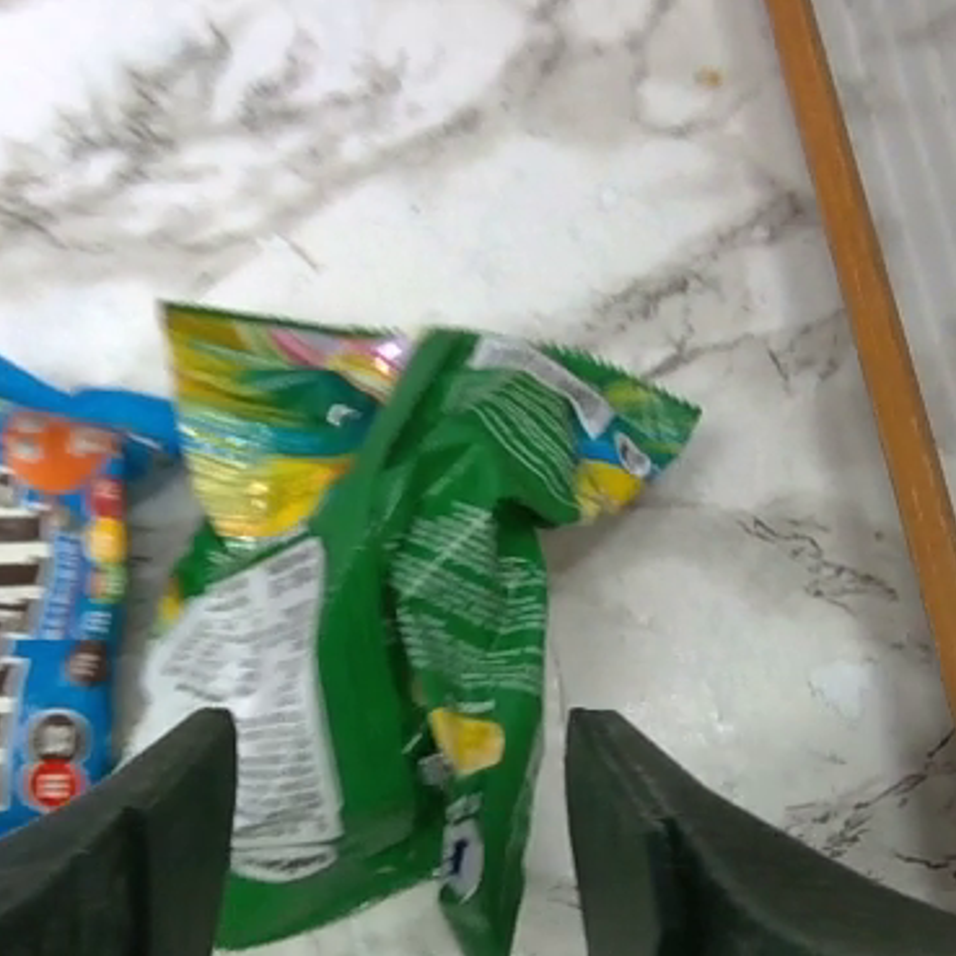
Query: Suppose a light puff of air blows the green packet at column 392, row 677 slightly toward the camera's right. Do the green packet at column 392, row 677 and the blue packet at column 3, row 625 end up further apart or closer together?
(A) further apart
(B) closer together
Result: A
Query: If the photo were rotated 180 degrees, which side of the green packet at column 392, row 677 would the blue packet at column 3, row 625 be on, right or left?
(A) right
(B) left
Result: A
